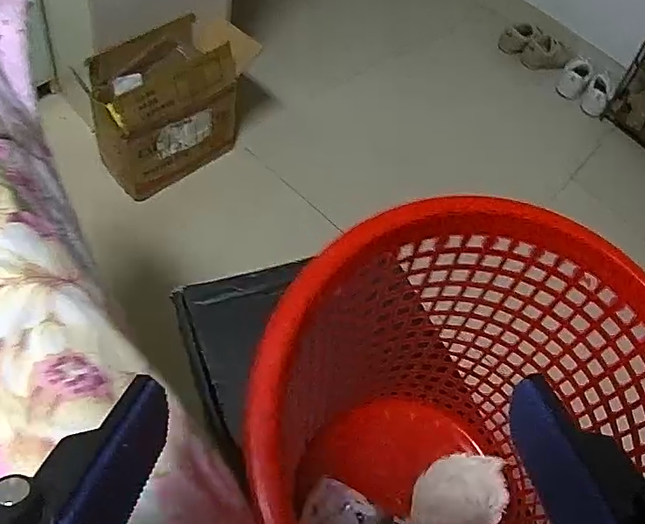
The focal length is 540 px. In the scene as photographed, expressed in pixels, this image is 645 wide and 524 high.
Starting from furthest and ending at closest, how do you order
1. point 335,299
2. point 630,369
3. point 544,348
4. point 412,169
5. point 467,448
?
point 412,169 > point 467,448 > point 544,348 > point 630,369 > point 335,299

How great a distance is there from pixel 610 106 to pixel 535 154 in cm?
40.3

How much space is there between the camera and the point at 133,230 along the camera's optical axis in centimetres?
99.7

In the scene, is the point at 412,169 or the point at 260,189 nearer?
the point at 260,189

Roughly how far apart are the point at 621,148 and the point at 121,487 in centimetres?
162.0

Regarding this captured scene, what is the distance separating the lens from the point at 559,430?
89 millimetres

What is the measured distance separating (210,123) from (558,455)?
1032 mm

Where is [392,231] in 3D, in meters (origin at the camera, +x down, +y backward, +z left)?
(-0.012, -0.216, -0.028)

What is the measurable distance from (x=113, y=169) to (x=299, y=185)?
38.9 cm

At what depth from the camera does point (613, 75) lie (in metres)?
1.499

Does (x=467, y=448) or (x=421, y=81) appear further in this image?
(x=421, y=81)

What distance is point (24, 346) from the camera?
150 mm

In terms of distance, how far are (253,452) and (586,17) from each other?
1.853 metres

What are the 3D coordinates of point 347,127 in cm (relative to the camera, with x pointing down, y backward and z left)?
(-31.7, -124.1, -5.8)

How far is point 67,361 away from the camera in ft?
0.501

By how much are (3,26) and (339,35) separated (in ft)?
4.247

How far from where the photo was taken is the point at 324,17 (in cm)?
151.2

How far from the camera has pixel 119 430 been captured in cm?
9.0

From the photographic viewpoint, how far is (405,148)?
1225 mm

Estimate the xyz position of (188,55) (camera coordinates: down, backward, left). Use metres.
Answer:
(-0.395, -0.959, 0.259)

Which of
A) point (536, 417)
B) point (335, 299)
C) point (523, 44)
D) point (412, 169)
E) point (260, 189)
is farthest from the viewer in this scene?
point (523, 44)

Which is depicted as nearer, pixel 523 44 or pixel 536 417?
pixel 536 417

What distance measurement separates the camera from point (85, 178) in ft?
3.442
